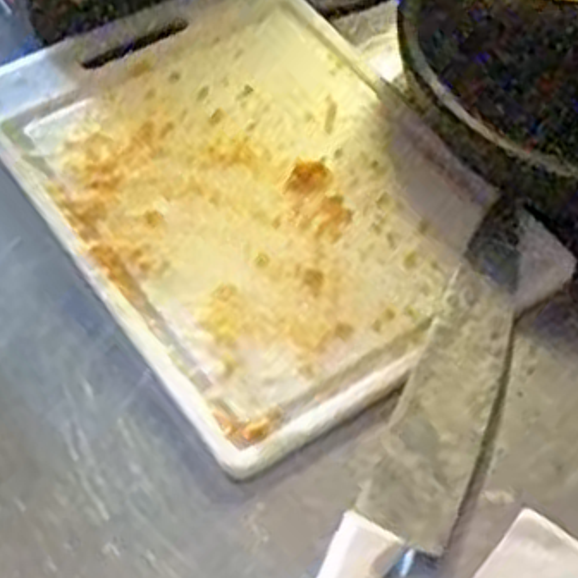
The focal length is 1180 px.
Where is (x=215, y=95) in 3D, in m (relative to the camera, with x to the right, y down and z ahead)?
(-0.048, -0.126, 0.764)

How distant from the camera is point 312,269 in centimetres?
68.2

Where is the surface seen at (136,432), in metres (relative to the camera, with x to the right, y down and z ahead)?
(-0.081, 0.076, 0.634)

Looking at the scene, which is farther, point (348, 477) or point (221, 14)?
point (221, 14)

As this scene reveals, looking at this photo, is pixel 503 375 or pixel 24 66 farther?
pixel 24 66

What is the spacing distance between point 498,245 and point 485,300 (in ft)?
0.124

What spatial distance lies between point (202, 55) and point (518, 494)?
36.1 centimetres

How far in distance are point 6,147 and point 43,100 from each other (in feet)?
0.142

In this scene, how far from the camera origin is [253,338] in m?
0.654

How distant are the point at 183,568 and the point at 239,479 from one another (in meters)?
0.054

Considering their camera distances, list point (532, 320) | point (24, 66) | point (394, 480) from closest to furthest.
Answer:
point (394, 480) → point (532, 320) → point (24, 66)

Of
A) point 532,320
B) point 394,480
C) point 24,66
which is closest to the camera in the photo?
point 394,480

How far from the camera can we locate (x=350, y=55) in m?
0.789

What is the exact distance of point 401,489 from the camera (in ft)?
1.997

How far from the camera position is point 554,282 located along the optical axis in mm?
688

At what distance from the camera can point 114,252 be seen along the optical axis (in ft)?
2.265

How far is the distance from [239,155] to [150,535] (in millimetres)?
248

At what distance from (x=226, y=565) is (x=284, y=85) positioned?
0.324 meters

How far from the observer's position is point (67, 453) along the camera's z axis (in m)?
0.632

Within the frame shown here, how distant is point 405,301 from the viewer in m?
0.673

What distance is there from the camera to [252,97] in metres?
0.764

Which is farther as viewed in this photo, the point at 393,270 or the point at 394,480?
the point at 393,270

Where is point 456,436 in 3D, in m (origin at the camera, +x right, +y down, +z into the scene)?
(0.088, 0.077, 0.628)
